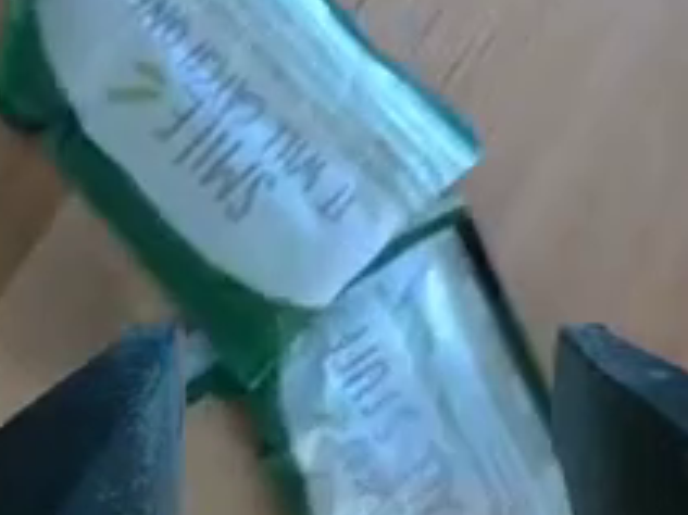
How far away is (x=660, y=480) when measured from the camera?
0.085 m

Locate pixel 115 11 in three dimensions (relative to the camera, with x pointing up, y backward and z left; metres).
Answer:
(0.026, -0.108, 0.024)

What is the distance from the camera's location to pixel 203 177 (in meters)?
0.111

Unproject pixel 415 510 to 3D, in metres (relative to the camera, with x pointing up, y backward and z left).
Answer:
(-0.028, -0.121, -0.008)

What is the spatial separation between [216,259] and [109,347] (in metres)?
0.015

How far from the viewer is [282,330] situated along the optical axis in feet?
0.374

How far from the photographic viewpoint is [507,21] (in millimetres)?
125

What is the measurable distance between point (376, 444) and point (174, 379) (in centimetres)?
2.9

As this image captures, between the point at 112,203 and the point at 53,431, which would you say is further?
the point at 112,203

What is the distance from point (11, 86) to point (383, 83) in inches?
1.58

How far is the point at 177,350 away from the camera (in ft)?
0.342

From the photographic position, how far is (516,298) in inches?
4.99

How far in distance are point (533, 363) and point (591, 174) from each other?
0.078 feet

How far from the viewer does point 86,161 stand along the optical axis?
0.361 feet

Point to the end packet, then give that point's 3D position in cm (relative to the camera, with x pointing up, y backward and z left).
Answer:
(412,454), at (-2.2, -12.0, -0.7)

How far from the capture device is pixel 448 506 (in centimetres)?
12.2

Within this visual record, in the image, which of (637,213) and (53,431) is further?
(637,213)

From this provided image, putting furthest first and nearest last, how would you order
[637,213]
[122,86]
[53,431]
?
1. [637,213]
2. [122,86]
3. [53,431]
